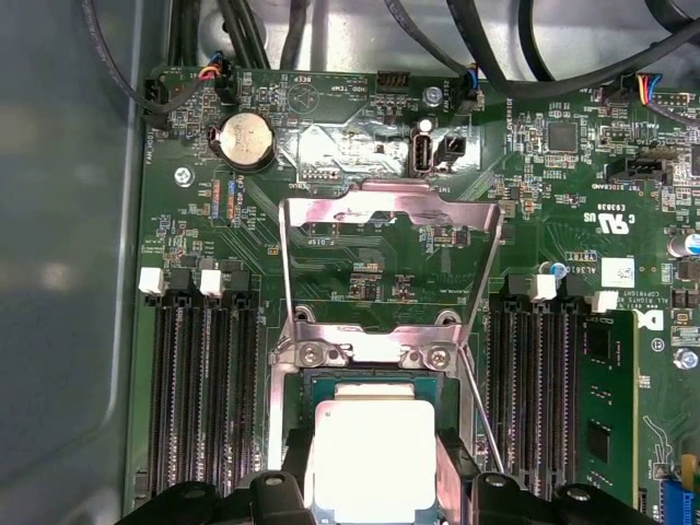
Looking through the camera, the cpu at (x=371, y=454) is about 0.151 meters away.
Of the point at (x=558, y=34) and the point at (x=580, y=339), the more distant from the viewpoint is the point at (x=558, y=34).
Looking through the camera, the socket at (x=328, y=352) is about 0.158 meters away.
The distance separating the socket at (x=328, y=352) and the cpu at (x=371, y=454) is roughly 0.038 meters.
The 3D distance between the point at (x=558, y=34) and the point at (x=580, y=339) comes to 0.130 meters.
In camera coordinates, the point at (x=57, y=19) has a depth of 0.117 meters.
